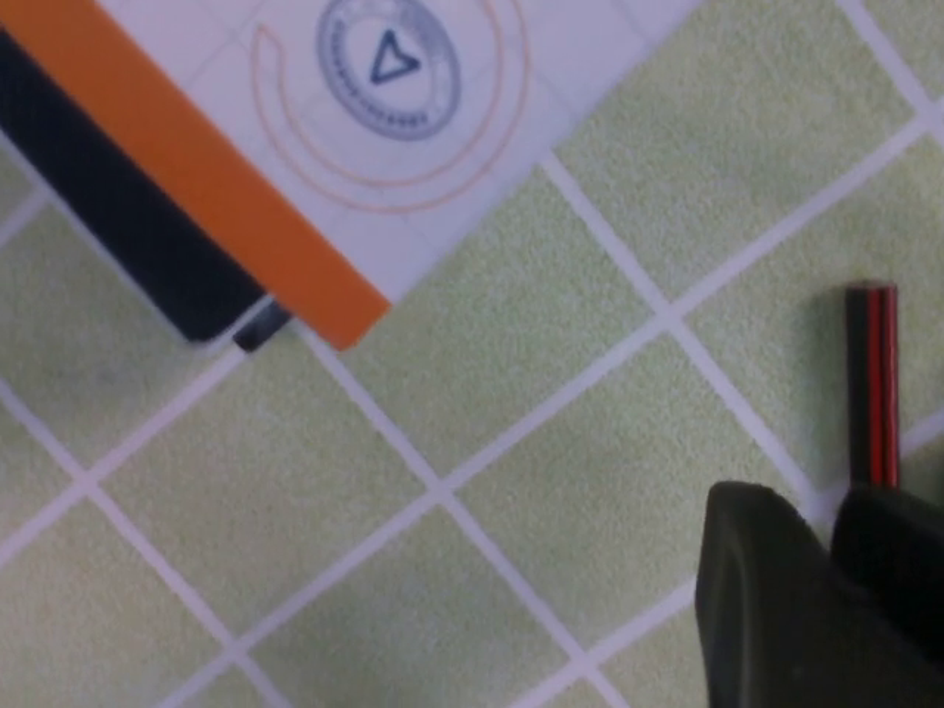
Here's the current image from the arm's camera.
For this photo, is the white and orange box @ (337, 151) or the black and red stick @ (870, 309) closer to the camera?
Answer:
the white and orange box
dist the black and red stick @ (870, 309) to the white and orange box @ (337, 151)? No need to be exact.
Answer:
roughly 9cm
